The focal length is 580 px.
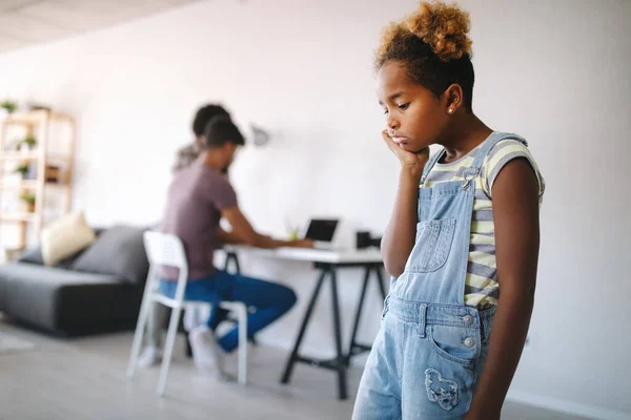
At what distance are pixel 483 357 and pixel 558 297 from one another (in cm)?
204

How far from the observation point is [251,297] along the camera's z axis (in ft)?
9.89

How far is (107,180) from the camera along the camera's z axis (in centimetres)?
520

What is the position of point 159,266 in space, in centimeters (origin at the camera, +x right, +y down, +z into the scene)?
(-81, 29, 302)

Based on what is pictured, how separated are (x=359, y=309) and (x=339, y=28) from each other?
67.7 inches

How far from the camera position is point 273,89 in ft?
13.0

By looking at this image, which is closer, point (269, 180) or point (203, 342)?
point (203, 342)

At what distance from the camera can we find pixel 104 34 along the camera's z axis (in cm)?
527

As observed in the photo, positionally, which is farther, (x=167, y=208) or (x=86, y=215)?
(x=86, y=215)

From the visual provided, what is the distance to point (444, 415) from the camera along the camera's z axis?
88 cm

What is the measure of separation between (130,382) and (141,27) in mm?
3204

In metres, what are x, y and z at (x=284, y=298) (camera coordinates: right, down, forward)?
(-0.17, 0.48, 3.15)

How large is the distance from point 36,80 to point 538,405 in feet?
18.4

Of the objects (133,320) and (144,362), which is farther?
(133,320)

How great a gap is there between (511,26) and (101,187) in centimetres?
386

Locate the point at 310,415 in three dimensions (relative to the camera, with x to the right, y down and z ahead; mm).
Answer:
(-20, 887, 2498)

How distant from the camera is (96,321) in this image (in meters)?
3.82

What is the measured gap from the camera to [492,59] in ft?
9.63

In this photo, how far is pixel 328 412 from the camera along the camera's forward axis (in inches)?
101

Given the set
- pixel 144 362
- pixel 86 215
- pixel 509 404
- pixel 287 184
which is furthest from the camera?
pixel 86 215

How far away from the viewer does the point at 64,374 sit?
2947 mm

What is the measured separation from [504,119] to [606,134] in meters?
0.48

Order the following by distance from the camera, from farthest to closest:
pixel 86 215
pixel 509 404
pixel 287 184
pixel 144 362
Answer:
pixel 86 215 → pixel 287 184 → pixel 144 362 → pixel 509 404
